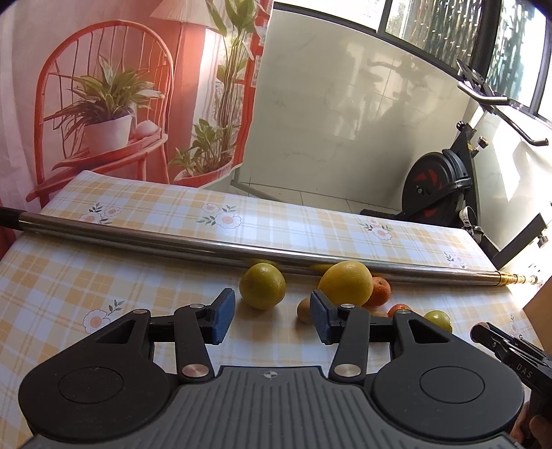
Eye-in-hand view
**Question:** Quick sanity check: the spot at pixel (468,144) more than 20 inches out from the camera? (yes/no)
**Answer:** Yes

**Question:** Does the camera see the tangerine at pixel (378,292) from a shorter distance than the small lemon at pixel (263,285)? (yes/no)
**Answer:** No

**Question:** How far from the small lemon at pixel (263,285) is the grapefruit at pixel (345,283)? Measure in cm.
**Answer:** Around 8.7 centimeters

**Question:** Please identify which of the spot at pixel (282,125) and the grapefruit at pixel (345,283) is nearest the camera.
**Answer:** The grapefruit at pixel (345,283)

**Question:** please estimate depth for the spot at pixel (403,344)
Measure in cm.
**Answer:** Around 6.7 centimeters

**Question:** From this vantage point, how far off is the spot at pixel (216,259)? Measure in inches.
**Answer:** Around 11.5 inches

